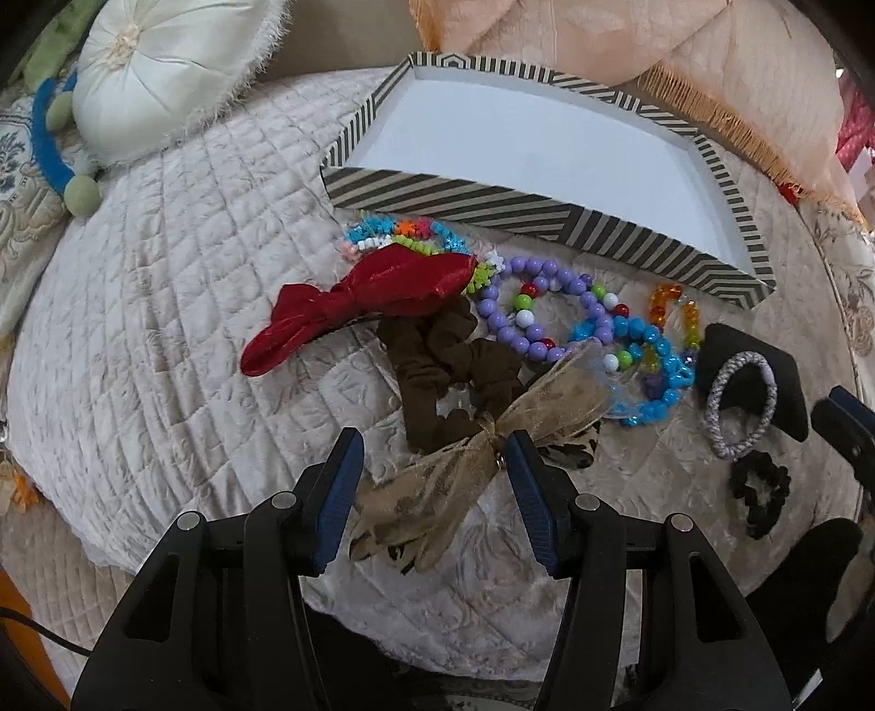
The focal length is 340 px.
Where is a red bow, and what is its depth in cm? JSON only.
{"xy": [361, 304], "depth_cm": 14.2}
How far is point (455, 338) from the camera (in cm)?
14.6
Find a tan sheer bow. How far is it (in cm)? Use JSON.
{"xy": [465, 471], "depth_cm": 11.1}
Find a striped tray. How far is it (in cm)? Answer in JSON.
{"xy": [493, 205], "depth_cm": 17.3}
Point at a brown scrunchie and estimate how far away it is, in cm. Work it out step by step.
Pixel: (438, 372)
Edge pixels: (399, 387), (517, 354)
Size in pixels = sqrt((517 - 399)**2 + (387 - 354)**2) = 123 px
Actual size ~ 5.4 cm
Depth = focal length * actual size / size in pixels = 340 * 5.4 / 123 = 14.9 cm
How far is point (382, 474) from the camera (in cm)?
14.2
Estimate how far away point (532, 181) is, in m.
0.21
